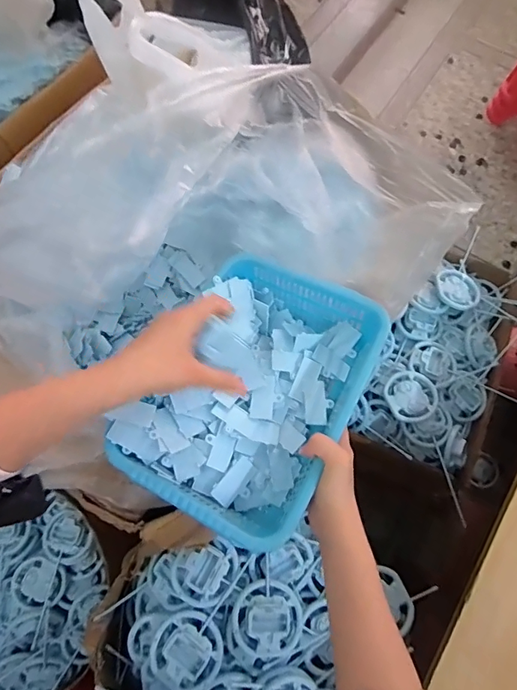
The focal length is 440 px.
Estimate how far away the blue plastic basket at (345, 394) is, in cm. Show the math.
Edge pixels: (327, 283), (184, 513)
Actual size: about 30.4 cm
Size in pixels = sqrt((327 - 184)^2 + (513 - 283)^2) = 271 px
Depth = focal length * actual size / size in pixels = 440 * 30.4 / 271 = 49.4 cm
